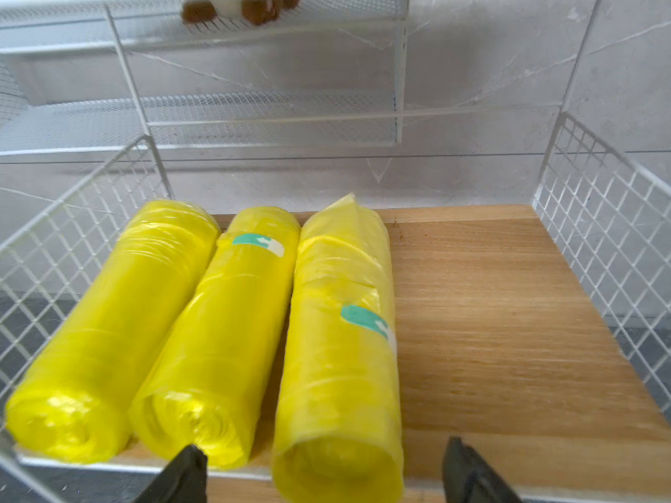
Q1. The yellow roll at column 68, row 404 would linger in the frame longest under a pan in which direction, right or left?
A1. left

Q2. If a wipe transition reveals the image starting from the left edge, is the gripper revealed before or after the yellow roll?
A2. after

